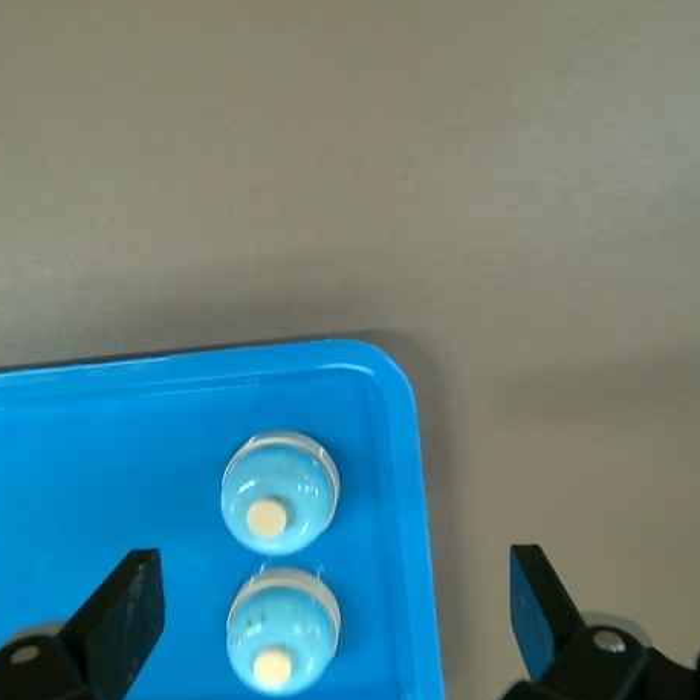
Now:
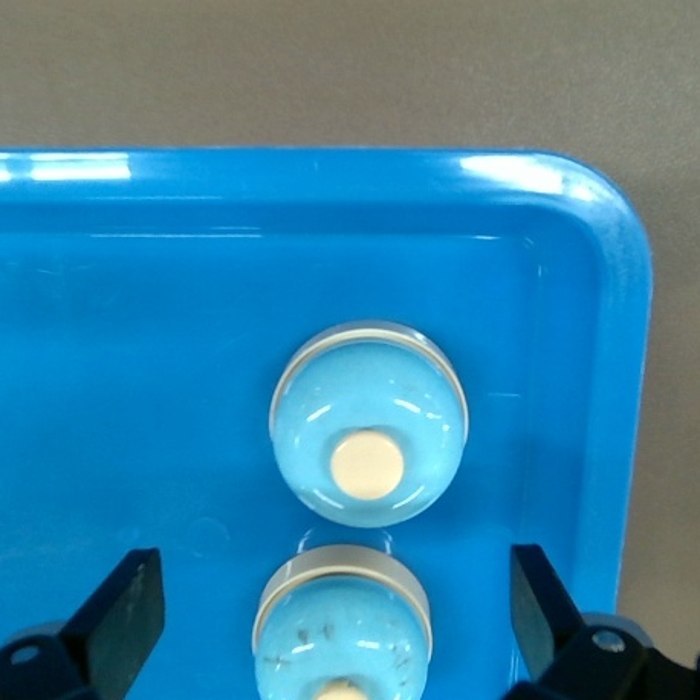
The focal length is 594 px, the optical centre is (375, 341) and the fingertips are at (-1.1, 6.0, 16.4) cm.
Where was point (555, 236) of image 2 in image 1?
[361, 381]
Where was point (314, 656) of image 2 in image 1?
[256, 635]
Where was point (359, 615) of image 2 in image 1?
[282, 607]
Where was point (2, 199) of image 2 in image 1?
[59, 388]
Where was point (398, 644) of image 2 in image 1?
[307, 624]
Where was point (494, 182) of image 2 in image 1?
[324, 357]
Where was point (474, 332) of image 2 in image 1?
[337, 430]
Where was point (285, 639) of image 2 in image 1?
[240, 626]
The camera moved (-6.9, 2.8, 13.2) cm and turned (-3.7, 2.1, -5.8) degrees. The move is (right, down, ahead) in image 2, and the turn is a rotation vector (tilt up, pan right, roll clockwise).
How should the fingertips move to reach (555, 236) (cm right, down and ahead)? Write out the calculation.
In image 1: (361, 381)
Lens distortion: small
With the camera's turn undone = (361, 381) rotated by (3.7, -2.1, 5.8) degrees = (337, 340)
Shift in x = 337 - 555 = -218 px
Pixels from centre = 337 - 375 = -38 px
Depth = (focal length * move right - pixels from centre * move ahead) / shift = (594 * (-6.9) - (-38) * 13.2) / (-218) = (-4098.6 - (-501.6)) / (-218) = -3597 / (-218) = 16.5 cm
Right of the camera = (x - centre x) * depth / focal length = (555 - 375) * 16.5 / 594 = 5.0 cm
Down from the camera = (y - centre y) * depth / focal length = (236 - 341) * 16.5 / 594 = -2.9 cm
From the fingertips = (right, down, depth) - fingertips = (5.0, -2.9, 16.5) - (-1.1, 6.0, 16.4) = (6.1, -8.9, 0.1) cm
Would closing now pinch that exact spot? no
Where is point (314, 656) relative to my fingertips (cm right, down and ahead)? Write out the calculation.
In image 1: (256, 635)
Lens distortion: small
With the camera's turn undone = (256, 635) rotated by (3.7, -2.1, 5.8) degrees = (210, 577)
Shift in x = 210 - 314 = -104 px
Pixels from centre = 210 - 375 = -165 px
Depth = (focal length * move right - pixels from centre * move ahead) / shift = (594 * (-6.9) - (-165) * 13.2) / (-104) = (-4098.6 - (-2178)) / (-104) = -1920.6 / (-104) = 18.5 cm
Right of the camera = (x - centre x) * depth / focal length = (314 - 375) * 18.5 / 594 = -1.9 cm
Down from the camera = (y - centre y) * depth / focal length = (656 - 341) * 18.5 / 594 = 9.8 cm
From the fingertips = (right, down, depth) - fingertips = (-1.9, 9.8, 18.5) - (-1.1, 6.0, 16.4) = (-0.8, 3.8, 2.1) cm
Would closing now pinch that exact spot? no
